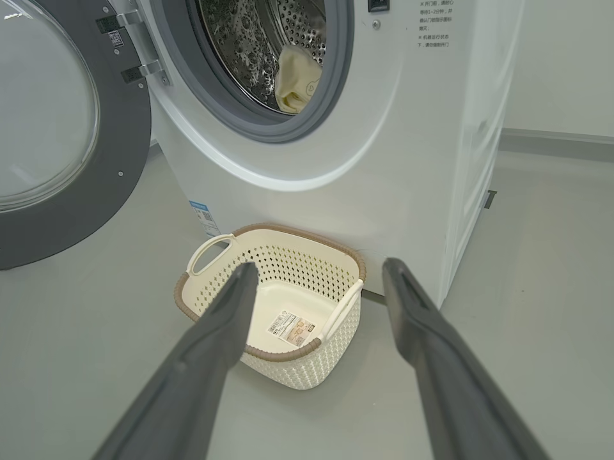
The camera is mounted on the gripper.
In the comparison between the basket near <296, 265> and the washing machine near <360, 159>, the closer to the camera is the washing machine.
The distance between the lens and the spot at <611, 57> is 65.0 centimeters.
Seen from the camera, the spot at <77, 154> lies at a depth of 48.4 centimeters.
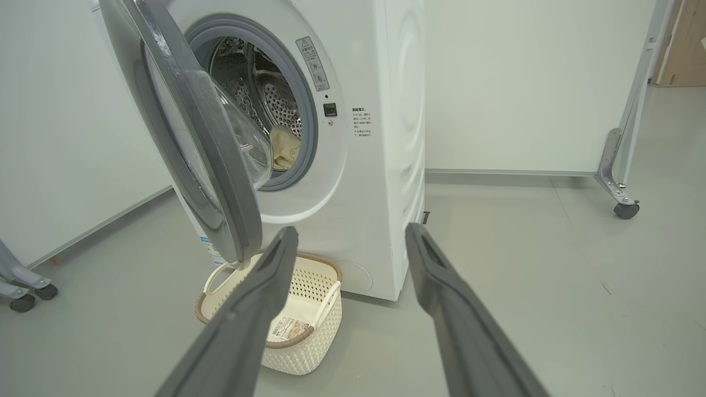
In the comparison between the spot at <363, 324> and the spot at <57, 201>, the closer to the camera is the spot at <363, 324>.
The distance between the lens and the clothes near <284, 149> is 68.9 centimeters.
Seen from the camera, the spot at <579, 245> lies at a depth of 74.8 centimeters.
